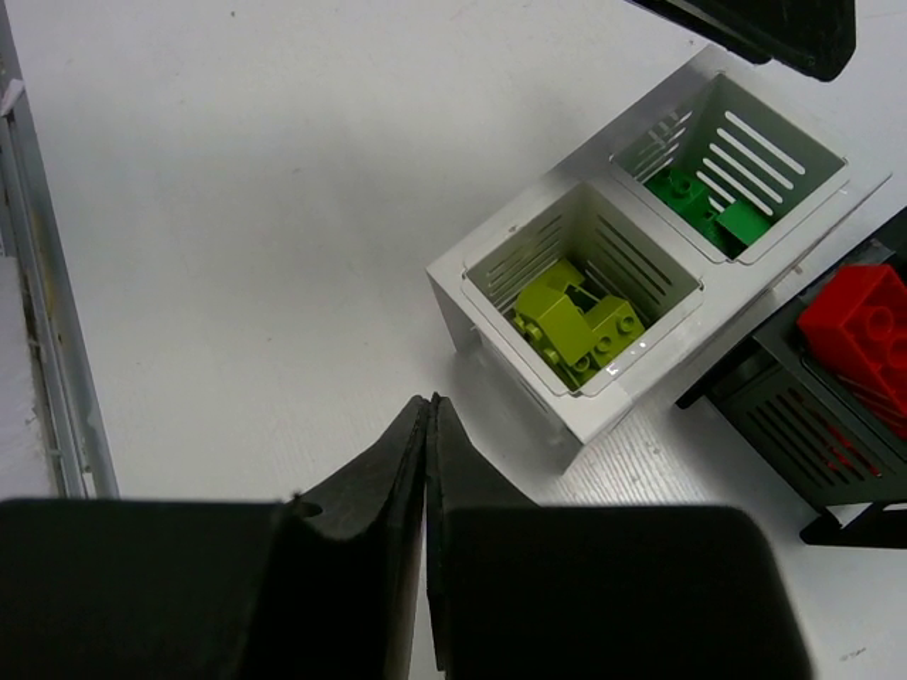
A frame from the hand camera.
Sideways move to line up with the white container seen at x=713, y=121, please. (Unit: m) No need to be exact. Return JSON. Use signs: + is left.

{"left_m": -0.14}

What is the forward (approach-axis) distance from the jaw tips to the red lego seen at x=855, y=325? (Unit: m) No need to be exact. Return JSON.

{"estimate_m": 0.06}

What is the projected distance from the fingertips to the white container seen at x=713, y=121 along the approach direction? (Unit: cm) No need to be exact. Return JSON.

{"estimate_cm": 20}

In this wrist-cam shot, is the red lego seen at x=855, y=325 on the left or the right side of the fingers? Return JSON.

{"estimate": "right"}

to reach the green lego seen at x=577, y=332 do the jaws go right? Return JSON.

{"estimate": true}

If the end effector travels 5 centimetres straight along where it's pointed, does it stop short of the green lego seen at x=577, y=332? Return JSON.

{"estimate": true}

